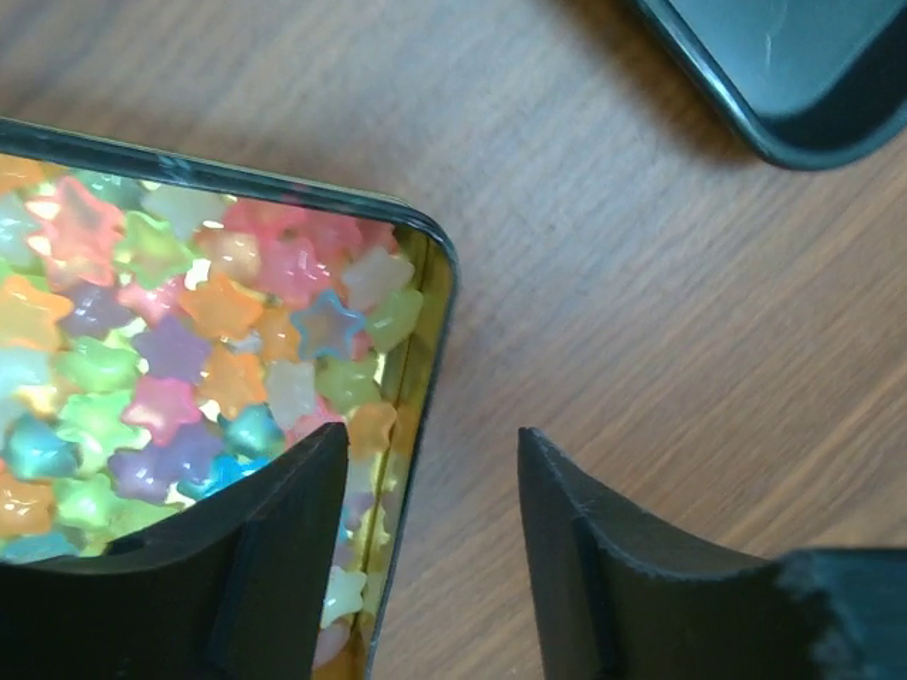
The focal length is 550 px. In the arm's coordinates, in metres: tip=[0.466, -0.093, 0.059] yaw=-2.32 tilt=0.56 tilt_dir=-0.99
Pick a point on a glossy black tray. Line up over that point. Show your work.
Glossy black tray: at (804, 77)
Where the gripper would land: (432, 435)
Gap right in the picture ≈ 0.124 m
Gap up in the picture ≈ 0.099 m
Picture right, in the arm's axes = (cos(yaw), sin(yaw)) = (cos(-2.32), sin(-2.32)) = (-0.681, -0.732)
Picture up, in the arm's axes = (-sin(yaw), cos(yaw)) = (0.732, -0.681)
Move = gap right · picture right + gap up · picture up = 0.124 · (-0.681, -0.732) + 0.099 · (0.732, -0.681) = (-0.012, -0.158) m
Goal = tip + move = (0.466, -0.093) + (-0.012, -0.158) = (0.454, -0.251) m
Length of the move = √((-0.012)² + (-0.158)²) = 0.158 m
Already lined up (within 0.02 m)? 0.158 ≥ 0.02, so no
